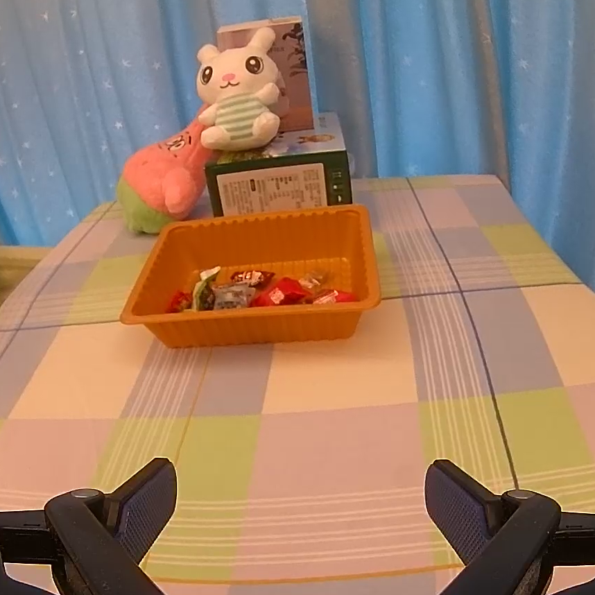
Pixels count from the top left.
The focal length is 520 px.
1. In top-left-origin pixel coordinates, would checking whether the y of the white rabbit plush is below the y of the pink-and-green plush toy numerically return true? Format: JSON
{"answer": "yes"}
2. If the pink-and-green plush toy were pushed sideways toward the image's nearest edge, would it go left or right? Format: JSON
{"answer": "left"}
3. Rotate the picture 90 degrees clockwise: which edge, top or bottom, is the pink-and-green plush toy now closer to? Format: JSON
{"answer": "top"}
